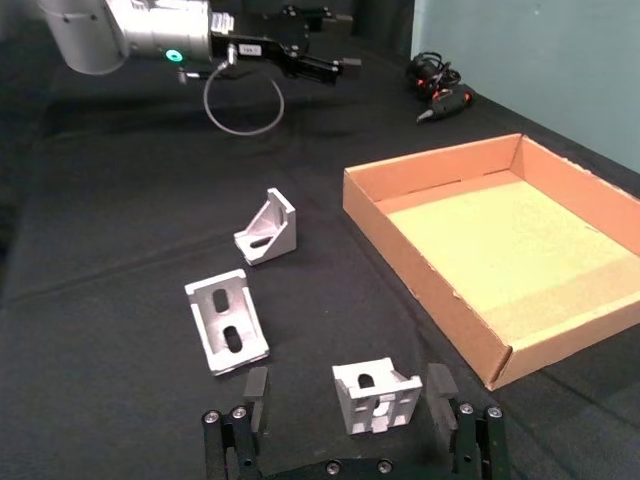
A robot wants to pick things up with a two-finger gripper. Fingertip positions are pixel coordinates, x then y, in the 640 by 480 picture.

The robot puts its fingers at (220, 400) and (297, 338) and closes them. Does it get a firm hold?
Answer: No

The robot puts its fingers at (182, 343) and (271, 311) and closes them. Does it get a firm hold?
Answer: Yes

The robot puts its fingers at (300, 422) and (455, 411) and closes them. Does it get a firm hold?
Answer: Yes

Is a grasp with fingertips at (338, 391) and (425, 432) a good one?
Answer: Yes

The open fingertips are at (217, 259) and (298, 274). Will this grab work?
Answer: No

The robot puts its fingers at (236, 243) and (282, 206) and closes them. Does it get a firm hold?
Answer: Yes

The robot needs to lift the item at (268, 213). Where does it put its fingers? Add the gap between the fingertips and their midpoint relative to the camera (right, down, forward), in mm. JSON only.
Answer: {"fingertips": [[251, 212], [283, 262]], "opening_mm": 67, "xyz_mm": [-42, -4, 310]}

